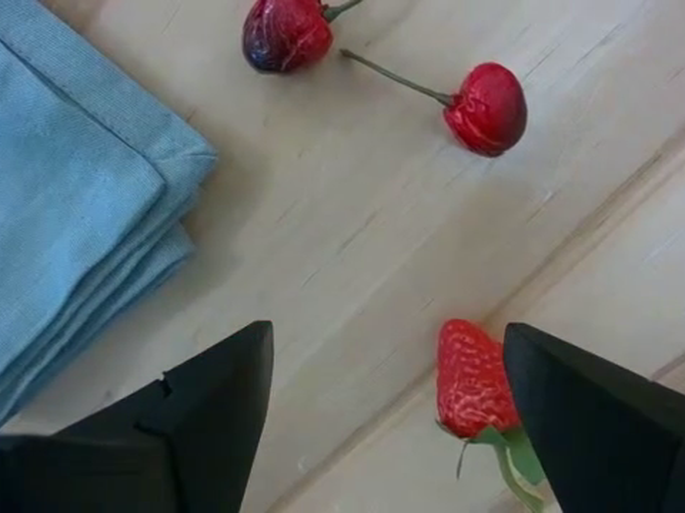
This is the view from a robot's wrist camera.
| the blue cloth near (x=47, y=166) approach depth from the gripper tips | 32 millimetres. |
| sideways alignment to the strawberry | 25 millimetres right. |
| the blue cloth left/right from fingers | 94 millimetres left. |
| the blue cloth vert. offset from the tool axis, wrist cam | 37 millimetres up. |
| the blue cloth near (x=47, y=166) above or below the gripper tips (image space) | Above. |
